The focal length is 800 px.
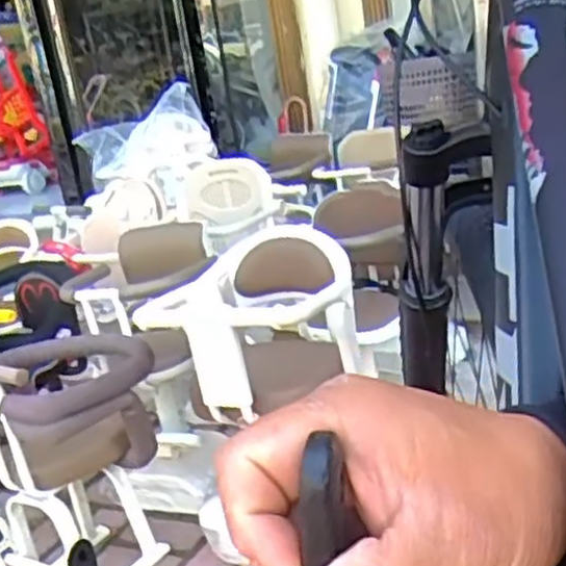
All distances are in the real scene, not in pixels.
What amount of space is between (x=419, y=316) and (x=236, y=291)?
74.8 centimetres

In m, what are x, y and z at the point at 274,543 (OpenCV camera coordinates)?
(-0.003, 0.079, 0.238)

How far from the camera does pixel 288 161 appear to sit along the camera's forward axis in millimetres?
2246

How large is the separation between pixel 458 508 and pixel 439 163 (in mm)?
406

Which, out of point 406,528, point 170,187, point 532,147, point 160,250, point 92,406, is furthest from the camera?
point 170,187

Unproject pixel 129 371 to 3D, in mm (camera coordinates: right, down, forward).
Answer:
(-238, 138, 1219)

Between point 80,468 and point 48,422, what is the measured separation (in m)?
0.14

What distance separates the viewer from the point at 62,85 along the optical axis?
2526 mm

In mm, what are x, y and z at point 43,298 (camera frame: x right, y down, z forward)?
(-520, 34, 1711)

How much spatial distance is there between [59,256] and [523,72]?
151.1cm

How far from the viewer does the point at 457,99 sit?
2219mm

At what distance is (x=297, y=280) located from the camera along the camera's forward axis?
1.37 metres

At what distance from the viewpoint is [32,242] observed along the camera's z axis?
1962 mm

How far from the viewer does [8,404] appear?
1.15 metres

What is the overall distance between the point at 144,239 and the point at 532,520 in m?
1.38

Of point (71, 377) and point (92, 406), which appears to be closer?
point (92, 406)

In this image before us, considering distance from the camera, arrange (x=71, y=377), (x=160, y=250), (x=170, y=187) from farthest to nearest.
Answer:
1. (x=170, y=187)
2. (x=71, y=377)
3. (x=160, y=250)

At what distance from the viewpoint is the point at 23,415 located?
1152 mm

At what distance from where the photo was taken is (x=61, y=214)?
2116 millimetres

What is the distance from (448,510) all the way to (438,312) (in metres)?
0.47

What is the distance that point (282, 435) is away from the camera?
0.824 feet

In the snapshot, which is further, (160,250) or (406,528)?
(160,250)

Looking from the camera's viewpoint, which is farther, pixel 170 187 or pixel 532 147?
pixel 170 187
